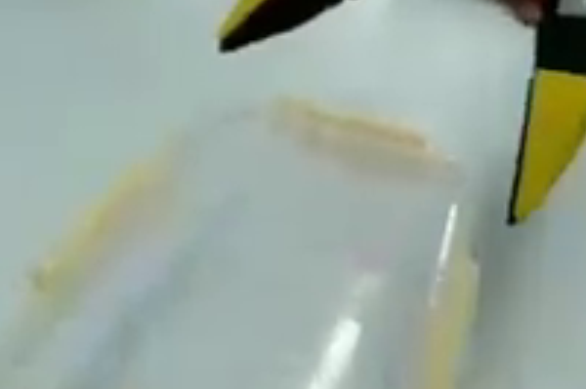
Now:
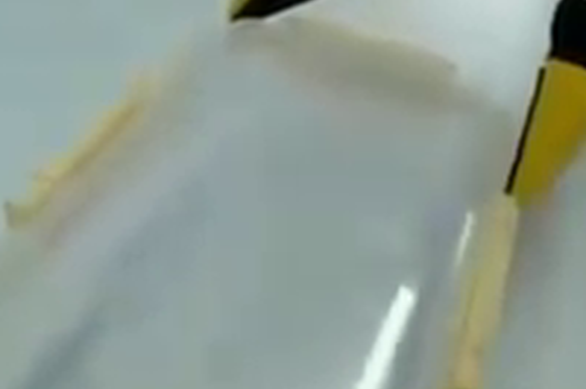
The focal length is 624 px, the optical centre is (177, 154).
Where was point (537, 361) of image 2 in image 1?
out of view
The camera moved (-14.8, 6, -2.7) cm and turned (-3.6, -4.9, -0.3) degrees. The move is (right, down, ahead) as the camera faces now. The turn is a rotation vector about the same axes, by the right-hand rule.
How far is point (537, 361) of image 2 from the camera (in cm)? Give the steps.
Match in image 1: out of view, so can't triangulate
Depth ≈ 18.5 cm
